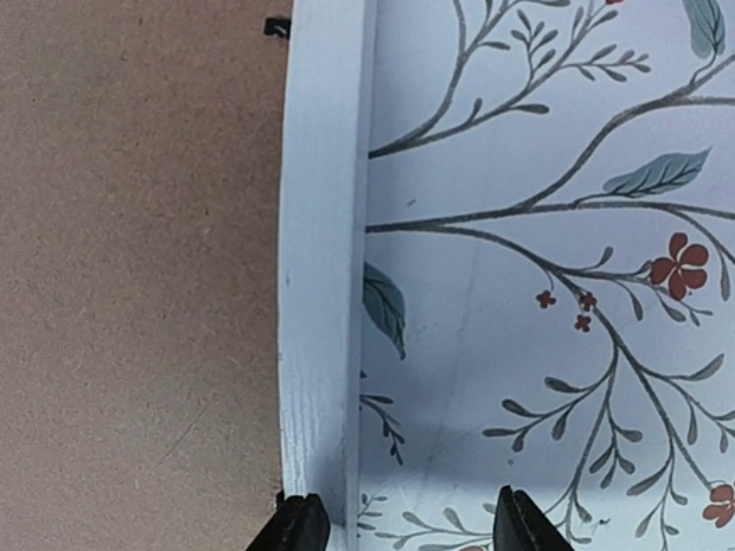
distance from camera to pixel x=105, y=38 - 98 millimetres
depth to pixel x=532, y=320 - 102 millimetres
pixel x=390, y=522 range from camera - 114 millimetres
pixel x=581, y=347 distance from viewpoint - 101 millimetres
